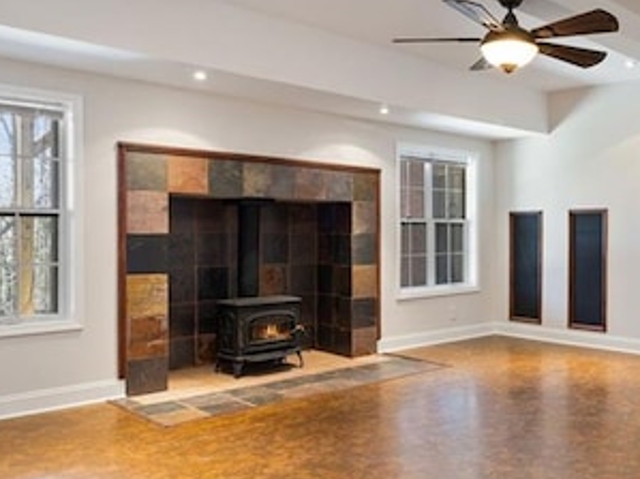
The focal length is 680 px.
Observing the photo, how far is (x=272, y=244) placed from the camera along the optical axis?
7998 mm

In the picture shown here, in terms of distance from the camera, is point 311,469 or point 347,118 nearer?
point 311,469

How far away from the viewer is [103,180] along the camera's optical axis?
6.07 meters

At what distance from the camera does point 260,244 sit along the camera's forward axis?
7582 mm

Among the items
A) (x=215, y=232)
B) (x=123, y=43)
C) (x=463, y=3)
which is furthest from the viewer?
(x=215, y=232)

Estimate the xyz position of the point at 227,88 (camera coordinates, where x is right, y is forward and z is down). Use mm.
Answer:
(-752, 6286, -1311)

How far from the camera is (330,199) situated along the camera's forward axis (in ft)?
24.6

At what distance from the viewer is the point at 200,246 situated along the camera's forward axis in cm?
735

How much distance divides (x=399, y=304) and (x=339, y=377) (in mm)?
1811

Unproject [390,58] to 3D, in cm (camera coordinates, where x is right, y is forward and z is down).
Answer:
(71, 669, -176)

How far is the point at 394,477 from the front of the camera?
3.88 metres

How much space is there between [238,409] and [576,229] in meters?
4.86

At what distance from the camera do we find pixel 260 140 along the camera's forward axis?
22.8ft

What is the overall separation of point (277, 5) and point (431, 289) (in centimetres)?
429

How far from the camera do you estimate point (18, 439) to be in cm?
506

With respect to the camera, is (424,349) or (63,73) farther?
(424,349)

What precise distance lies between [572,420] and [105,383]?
381 centimetres

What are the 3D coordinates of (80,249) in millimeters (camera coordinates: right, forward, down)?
(-1855, 5968, 86)

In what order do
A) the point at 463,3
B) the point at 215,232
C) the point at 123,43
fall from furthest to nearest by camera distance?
the point at 215,232
the point at 123,43
the point at 463,3

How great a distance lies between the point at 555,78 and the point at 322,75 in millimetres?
3068

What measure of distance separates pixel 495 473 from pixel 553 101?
5884 millimetres

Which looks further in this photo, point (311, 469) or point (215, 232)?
point (215, 232)

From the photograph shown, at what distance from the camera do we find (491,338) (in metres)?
8.72
